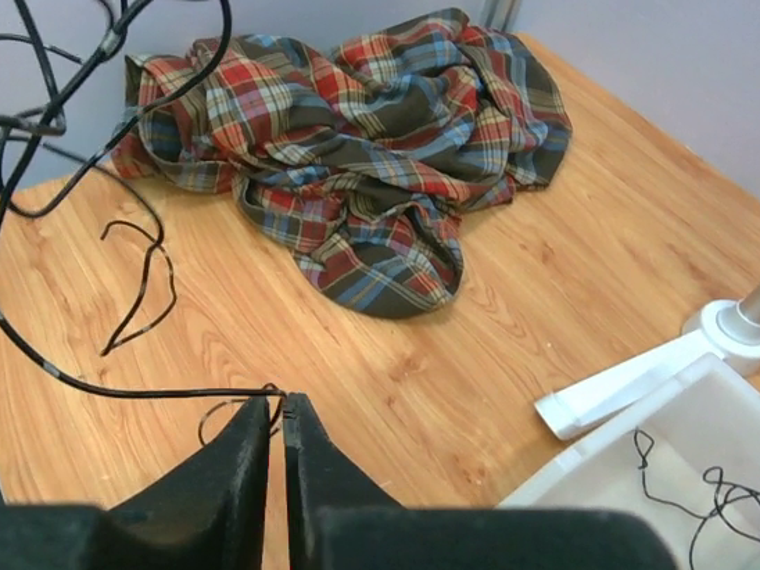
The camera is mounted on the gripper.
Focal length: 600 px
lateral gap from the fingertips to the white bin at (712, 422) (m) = 0.263 right
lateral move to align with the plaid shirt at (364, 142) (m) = 0.054 right
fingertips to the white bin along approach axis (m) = 0.116
